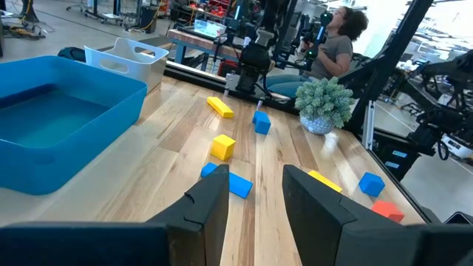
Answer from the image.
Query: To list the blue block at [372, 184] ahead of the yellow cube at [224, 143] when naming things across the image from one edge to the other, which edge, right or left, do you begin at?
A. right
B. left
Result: A
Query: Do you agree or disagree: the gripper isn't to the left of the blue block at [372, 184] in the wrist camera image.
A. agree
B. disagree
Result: B
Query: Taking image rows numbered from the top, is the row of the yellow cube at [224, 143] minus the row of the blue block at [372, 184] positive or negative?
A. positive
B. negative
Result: B
